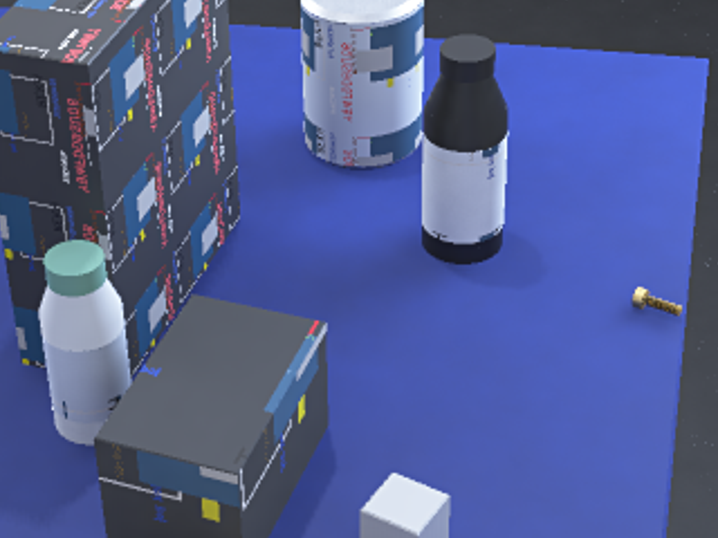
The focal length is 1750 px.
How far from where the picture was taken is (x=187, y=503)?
0.81m

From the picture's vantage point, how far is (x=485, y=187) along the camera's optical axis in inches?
39.29

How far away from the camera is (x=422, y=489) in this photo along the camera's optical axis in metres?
0.84

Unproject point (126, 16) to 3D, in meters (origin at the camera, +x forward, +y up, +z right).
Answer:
(0.855, 0.124, -0.113)

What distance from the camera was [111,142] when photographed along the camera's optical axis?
0.86 metres

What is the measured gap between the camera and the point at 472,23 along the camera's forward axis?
2.88 meters

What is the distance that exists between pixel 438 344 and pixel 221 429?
0.637 ft

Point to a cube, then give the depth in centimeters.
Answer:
[404,525], 81.7 centimeters

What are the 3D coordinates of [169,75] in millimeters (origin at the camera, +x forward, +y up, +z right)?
(916, 102, -99)

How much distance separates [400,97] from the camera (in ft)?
3.55

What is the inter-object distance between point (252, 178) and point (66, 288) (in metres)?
0.27

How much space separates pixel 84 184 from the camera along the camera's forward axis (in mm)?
864

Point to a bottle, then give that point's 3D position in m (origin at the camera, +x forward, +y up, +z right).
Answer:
(465, 155), at (0.982, 0.063, 0.058)

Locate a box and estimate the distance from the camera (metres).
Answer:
(115, 117), 0.860 metres

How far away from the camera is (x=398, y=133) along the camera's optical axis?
3.593 feet
